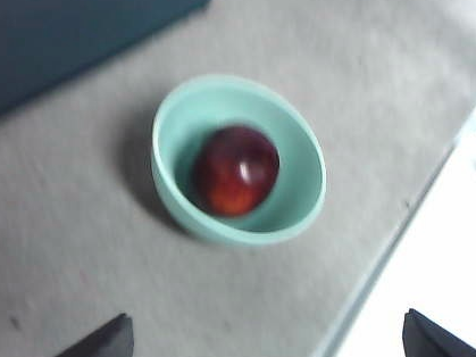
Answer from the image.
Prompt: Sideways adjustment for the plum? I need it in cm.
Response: 2.3 cm to the left, more or less.

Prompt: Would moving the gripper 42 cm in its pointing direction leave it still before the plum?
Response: no

